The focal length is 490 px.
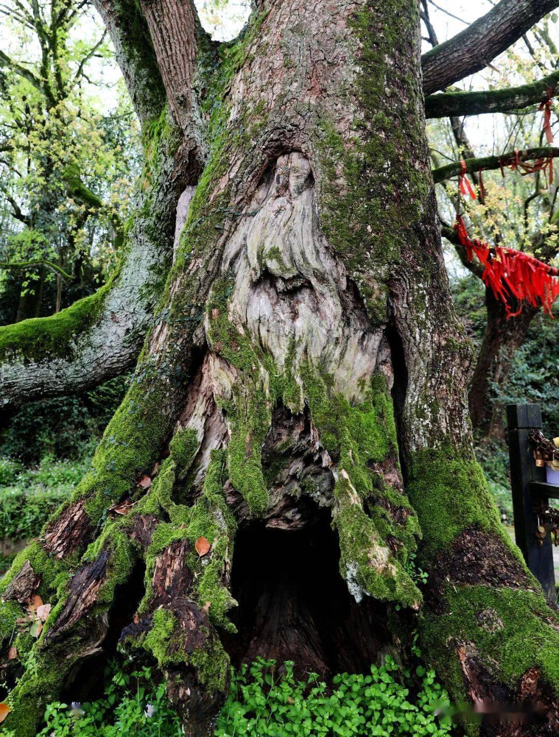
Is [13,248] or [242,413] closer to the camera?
[242,413]

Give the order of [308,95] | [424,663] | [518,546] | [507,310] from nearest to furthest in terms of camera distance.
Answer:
[424,663] → [308,95] → [518,546] → [507,310]

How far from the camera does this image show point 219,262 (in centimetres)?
318

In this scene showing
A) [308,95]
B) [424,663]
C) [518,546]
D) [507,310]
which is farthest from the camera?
[507,310]

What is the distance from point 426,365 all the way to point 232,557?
63.0 inches

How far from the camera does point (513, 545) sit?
272cm

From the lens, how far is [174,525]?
2455 millimetres

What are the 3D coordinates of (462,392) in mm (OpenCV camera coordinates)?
(1157, 154, 3076)

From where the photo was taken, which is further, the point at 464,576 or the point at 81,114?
the point at 81,114

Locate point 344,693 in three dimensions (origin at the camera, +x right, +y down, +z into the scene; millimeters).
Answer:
(336, 1664, 2494)

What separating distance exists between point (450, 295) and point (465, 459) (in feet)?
3.45

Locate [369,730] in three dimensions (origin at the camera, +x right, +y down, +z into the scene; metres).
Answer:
(0.42, 1.71, 2.29)

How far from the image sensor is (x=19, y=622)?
251 centimetres

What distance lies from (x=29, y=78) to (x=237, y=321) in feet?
34.8

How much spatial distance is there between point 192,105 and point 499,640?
14.8 ft

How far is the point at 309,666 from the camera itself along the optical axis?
9.07 ft

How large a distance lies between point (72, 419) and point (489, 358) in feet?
31.7

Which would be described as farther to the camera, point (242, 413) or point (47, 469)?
point (47, 469)

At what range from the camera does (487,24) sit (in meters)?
4.44

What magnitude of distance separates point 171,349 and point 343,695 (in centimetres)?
212

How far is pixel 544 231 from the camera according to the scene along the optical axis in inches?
365

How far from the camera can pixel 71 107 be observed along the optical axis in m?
10.2

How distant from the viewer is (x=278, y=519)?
2.67 meters
